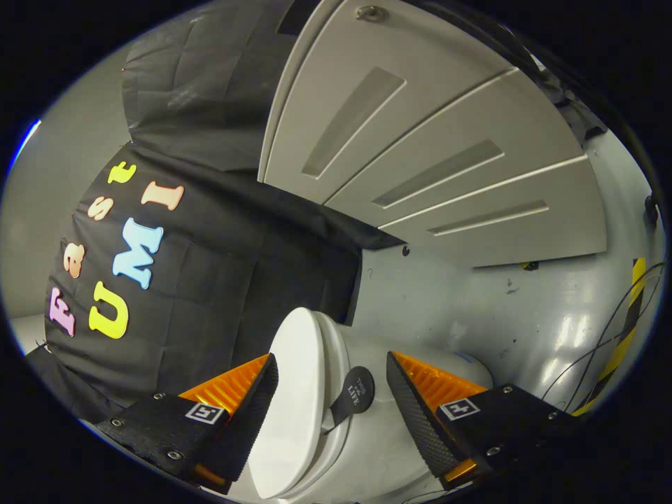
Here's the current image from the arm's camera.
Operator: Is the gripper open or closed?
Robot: Open
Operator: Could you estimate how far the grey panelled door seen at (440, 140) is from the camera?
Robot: about 18.9 cm
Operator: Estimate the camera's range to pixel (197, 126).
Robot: about 83.0 cm
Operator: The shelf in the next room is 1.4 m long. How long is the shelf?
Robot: 1.4 m
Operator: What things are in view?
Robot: Gripper fingers, white bin-like container, pale panelled unit, black cloth, colourful letters, striped tape
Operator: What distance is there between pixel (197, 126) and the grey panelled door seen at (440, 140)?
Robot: about 119.5 cm
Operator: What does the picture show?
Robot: A fisheye view of a gripper's two orange and black fingers near a white lidded container, with a pale panelled unit and a black cloth bearing colourful letters behind.
